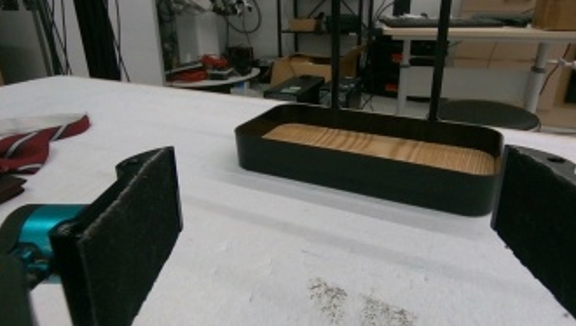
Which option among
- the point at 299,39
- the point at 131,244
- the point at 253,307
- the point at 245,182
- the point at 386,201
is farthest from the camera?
the point at 299,39

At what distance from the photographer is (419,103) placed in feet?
8.049

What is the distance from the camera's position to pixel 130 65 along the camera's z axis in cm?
228.0

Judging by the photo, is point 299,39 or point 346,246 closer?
point 346,246

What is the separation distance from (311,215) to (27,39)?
2285 millimetres

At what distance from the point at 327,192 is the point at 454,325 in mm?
126

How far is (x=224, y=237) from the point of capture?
0.226m

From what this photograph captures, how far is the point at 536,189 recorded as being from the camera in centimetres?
8.1

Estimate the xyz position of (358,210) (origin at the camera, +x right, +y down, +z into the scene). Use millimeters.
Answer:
(46, 31, 248)

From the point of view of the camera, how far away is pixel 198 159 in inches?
12.94

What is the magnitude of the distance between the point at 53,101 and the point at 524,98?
6.014 feet

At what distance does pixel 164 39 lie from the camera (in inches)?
115.15

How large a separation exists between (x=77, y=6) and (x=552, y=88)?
2353mm

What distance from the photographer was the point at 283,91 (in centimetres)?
167.7

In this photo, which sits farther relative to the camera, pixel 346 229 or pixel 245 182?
pixel 245 182

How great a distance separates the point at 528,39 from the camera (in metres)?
1.213

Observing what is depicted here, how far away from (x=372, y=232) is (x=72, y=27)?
152.0 cm

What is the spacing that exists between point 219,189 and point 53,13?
131.1 centimetres

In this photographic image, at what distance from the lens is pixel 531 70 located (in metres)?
1.615

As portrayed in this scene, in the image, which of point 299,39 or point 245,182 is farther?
point 299,39

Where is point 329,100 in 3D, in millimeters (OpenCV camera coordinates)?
(196, -299, 1795)

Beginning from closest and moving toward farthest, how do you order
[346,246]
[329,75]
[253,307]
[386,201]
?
1. [253,307]
2. [346,246]
3. [386,201]
4. [329,75]

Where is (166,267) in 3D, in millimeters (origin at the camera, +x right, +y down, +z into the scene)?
(-64, 55, 203)
